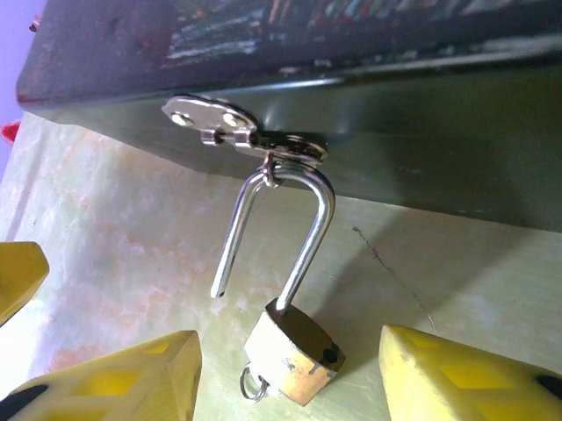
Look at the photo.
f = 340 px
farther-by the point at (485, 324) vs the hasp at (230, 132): 25 mm
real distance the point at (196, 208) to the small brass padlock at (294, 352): 106 mm
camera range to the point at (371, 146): 65 mm
